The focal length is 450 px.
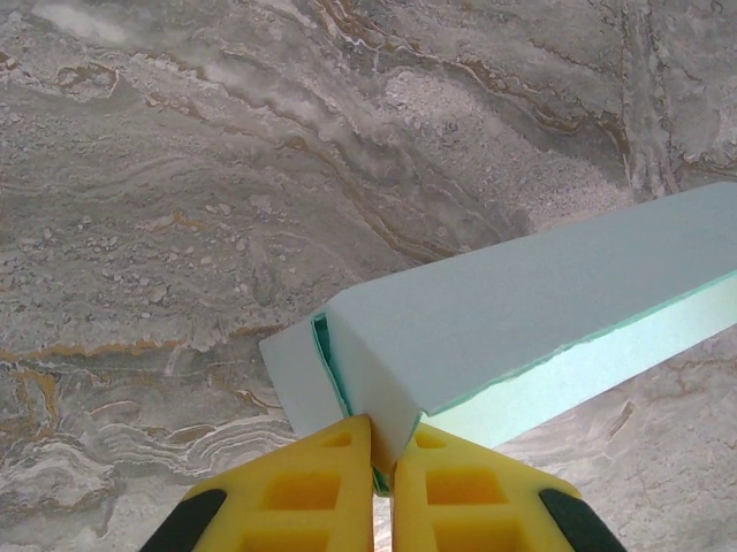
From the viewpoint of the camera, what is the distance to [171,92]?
0.195 meters

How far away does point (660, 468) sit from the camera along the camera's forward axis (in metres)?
0.250

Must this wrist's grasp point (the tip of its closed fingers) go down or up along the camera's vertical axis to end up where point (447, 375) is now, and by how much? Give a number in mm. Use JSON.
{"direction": "up", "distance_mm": 19}

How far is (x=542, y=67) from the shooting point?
274 millimetres

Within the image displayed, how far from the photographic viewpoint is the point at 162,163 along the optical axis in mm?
188

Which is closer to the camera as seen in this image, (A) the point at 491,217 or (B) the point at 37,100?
(B) the point at 37,100

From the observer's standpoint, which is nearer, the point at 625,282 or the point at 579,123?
the point at 625,282

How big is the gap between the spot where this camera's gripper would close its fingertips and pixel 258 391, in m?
0.105

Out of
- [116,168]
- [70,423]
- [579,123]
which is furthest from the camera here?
[579,123]

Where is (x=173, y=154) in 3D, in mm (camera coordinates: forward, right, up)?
(190, -85, 52)

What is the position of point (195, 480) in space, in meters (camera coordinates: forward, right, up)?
(0.172, -0.069, -0.078)

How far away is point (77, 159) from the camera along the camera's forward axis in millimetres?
177

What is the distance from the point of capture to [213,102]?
200 millimetres

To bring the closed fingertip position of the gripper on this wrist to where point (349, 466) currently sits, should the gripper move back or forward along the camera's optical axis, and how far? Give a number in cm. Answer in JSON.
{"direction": "back", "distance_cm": 2.3}

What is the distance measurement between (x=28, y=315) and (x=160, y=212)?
0.060m

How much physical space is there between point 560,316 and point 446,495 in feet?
0.129

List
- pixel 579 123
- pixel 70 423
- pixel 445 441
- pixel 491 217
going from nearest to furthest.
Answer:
pixel 445 441 → pixel 70 423 → pixel 491 217 → pixel 579 123

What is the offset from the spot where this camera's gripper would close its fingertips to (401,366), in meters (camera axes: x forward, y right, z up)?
(-0.017, 0.003, 0.020)

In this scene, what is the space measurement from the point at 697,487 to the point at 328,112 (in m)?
0.292

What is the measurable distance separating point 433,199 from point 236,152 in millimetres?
97

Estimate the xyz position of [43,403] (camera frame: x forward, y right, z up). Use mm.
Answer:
(160, -118, -45)

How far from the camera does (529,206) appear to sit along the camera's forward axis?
25.1cm

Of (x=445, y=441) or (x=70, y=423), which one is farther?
(x=70, y=423)

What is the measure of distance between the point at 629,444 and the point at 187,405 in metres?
0.228

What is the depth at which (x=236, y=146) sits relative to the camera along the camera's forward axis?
20.0 centimetres

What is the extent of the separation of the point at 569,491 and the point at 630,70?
1.072 ft

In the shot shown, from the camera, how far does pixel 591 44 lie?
29.3 cm
